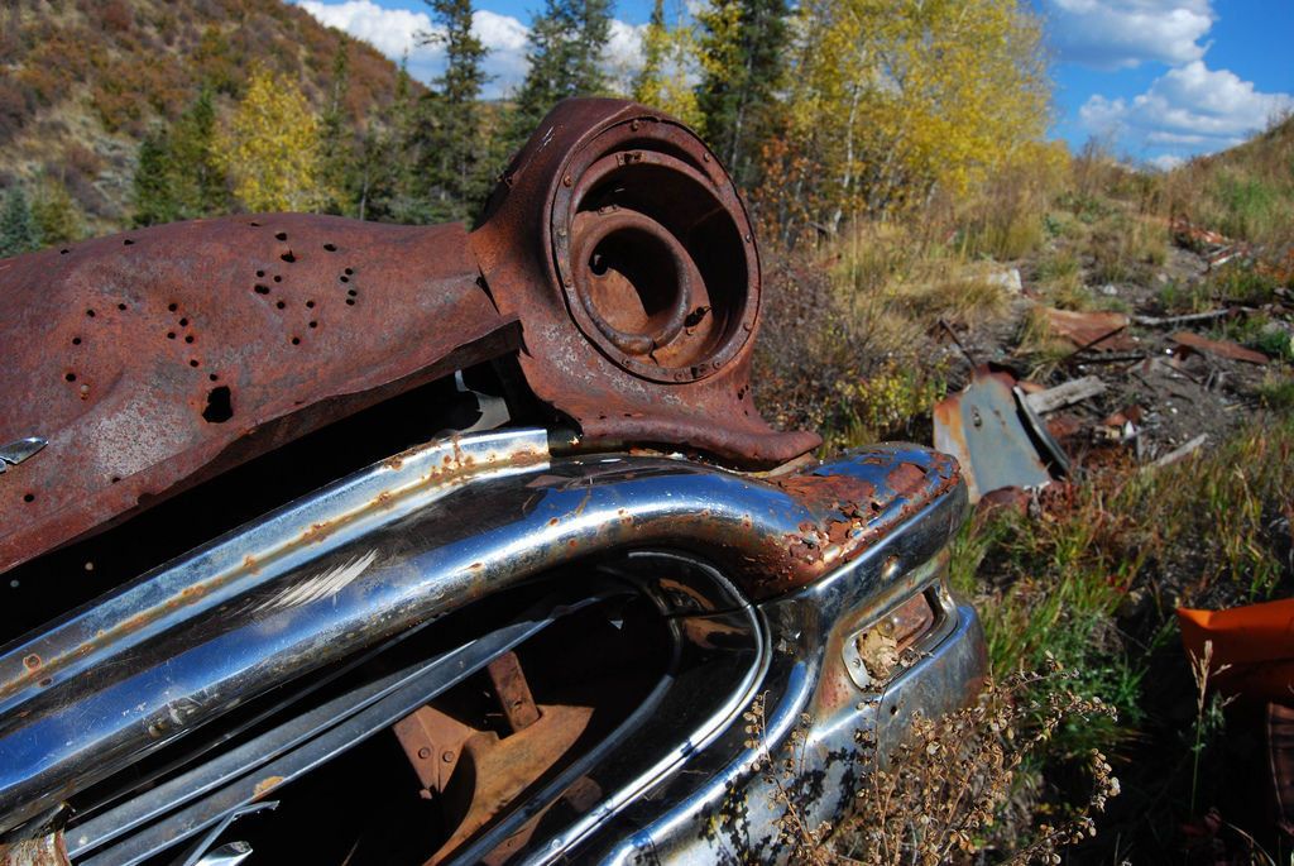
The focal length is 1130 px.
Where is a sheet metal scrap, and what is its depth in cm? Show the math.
Location: (990, 435)
Endpoints: (967, 386), (1016, 487)
Size in pixels = sqrt((1016 - 967)^2 + (487 - 386)^2) = 112 px
Actual size: about 42.0 cm
Distance from the camera = focal length * actual size / size in pixels = 1130 * 42.0 / 112 = 423.8 cm
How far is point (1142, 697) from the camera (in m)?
3.078
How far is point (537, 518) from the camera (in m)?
1.976
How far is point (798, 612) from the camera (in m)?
2.149
